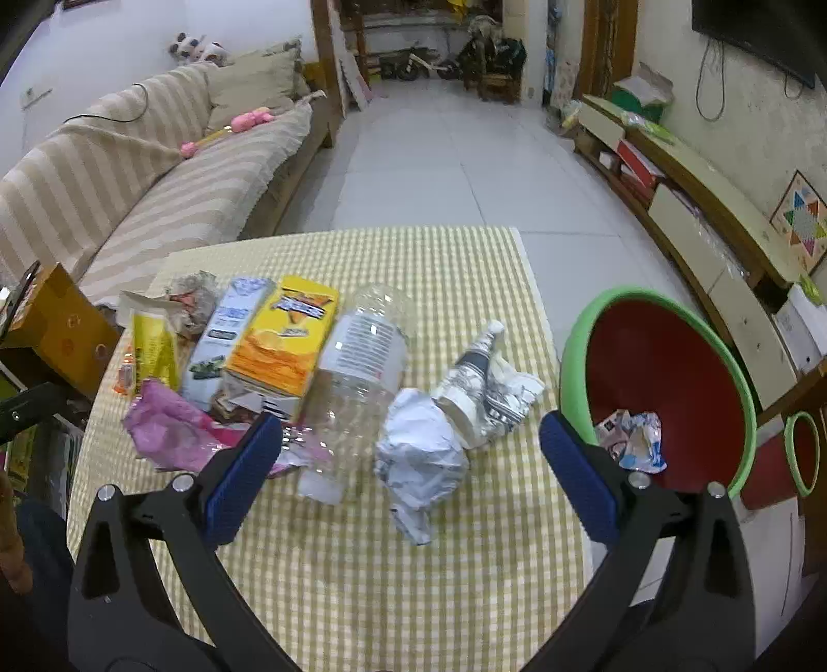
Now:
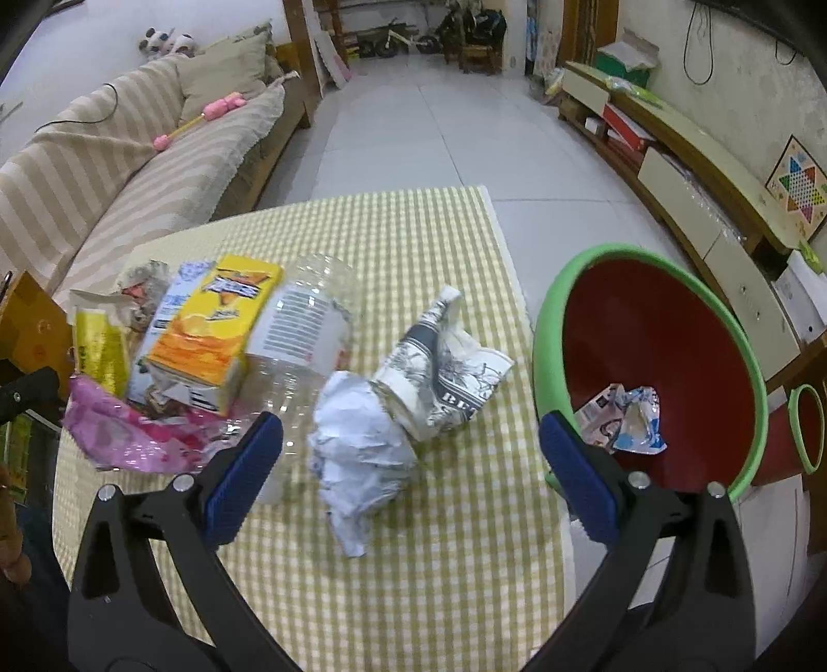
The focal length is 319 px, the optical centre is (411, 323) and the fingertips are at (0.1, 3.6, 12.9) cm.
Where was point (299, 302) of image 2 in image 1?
[368, 326]
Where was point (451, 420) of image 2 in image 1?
[497, 431]
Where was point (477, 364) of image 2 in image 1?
[517, 386]
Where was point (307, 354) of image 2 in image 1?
[378, 372]
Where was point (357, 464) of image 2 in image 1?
[425, 465]
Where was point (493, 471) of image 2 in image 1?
[526, 477]
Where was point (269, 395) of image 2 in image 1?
[338, 406]
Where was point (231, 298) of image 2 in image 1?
[300, 317]
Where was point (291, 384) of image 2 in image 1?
[361, 397]
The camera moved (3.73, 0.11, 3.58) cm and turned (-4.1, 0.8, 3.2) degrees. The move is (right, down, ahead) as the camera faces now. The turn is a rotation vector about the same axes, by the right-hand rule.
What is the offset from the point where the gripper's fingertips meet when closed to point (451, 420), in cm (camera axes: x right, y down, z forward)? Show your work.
In image 1: (497, 431)
Lens distortion: too large to triangulate
Estimated depth ≈ 17.8 cm
Right of the camera ≈ 2.3 cm
Down from the camera ≈ 5.6 cm
From the fingertips = (right, down, depth) - fingertips = (2.3, 5.6, 17.8) - (0.1, 3.6, 12.9) = (2.2, 2.0, 4.9) cm
Is that point where the fingertips would close? no
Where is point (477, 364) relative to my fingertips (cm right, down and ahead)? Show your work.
In image 1: (517, 386)
Lens distortion: too large to triangulate
Estimated depth ≈ 19.9 cm
Right of the camera = (x - centre x) * depth / focal length = (477 - 411) * 19.9 / 319 = 4.1 cm
Down from the camera = (y - centre y) * depth / focal length = (364 - 323) * 19.9 / 319 = 2.6 cm
From the fingertips = (right, down, depth) - fingertips = (4.1, 2.6, 19.9) - (0.1, 3.6, 12.9) = (4.0, -1.0, 7.0) cm
Is that point where the fingertips would close? no
